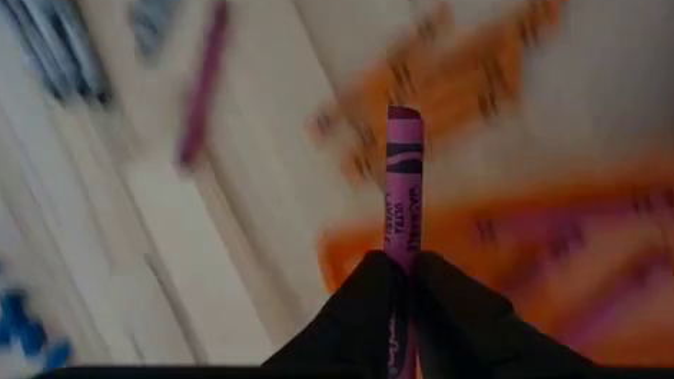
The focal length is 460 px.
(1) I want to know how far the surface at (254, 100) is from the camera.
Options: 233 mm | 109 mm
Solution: 233 mm
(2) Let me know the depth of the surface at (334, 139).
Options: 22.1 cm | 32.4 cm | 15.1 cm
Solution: 22.1 cm
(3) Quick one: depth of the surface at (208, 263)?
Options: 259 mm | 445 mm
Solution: 259 mm
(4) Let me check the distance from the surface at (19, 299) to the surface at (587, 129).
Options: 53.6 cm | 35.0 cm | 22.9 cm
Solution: 35.0 cm
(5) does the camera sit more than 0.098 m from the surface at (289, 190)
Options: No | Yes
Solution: Yes
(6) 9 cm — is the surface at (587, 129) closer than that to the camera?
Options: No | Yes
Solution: No
